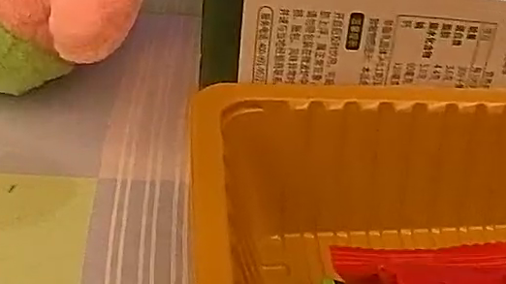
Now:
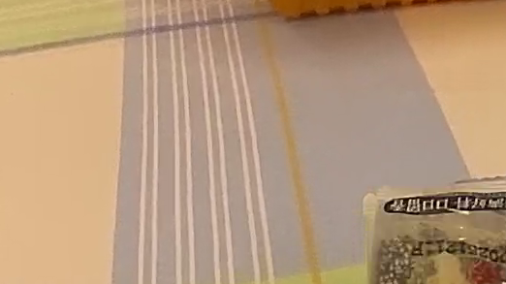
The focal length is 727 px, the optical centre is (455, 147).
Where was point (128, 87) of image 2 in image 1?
out of view
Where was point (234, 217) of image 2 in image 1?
out of view
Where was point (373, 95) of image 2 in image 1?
out of view
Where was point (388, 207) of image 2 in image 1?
out of view
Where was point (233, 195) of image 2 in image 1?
out of view
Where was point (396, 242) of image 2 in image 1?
out of view
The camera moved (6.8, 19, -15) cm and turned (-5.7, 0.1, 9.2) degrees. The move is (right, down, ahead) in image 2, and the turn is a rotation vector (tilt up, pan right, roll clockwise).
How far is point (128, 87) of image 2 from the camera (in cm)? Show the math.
Same point in image 1: out of view, so can't triangulate
Depth ~ 32.5 cm
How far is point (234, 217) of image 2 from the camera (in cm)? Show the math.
Same point in image 1: out of view, so can't triangulate
Depth ~ 27.5 cm
